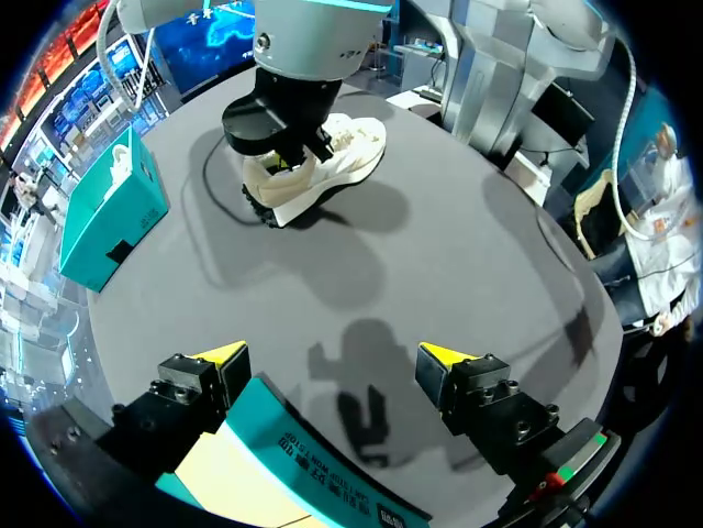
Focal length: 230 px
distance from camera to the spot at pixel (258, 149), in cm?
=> Somewhere near 19.2 cm.
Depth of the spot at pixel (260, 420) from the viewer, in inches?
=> Roughly 7.3 in.
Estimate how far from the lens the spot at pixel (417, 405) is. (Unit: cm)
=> Close to 25.7 cm.
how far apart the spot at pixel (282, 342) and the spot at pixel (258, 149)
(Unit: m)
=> It comes to 0.240 m.
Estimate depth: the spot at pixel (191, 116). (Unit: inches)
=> 22.4 in or so.
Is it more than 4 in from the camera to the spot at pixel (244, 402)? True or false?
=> true
